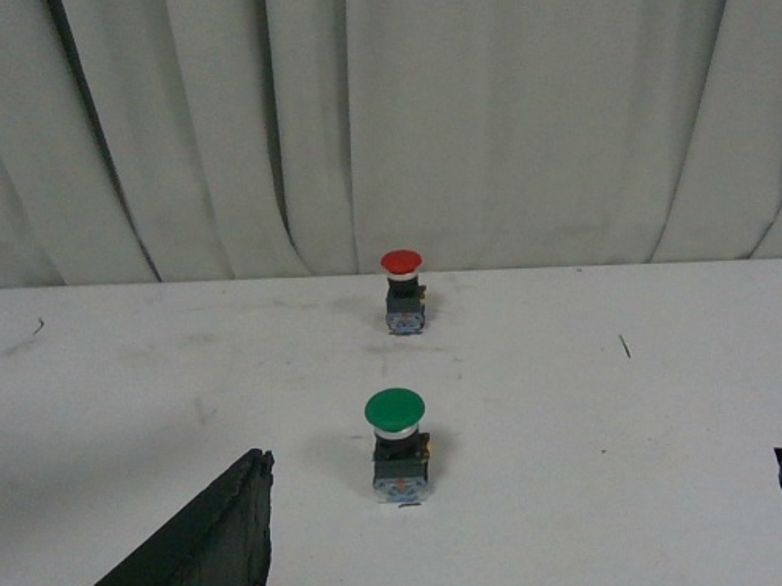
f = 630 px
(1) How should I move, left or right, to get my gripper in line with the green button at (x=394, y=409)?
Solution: Left.
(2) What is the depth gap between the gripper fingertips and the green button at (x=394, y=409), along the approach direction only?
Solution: 240 millimetres.
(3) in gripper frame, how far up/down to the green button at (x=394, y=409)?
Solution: 186 millimetres down.
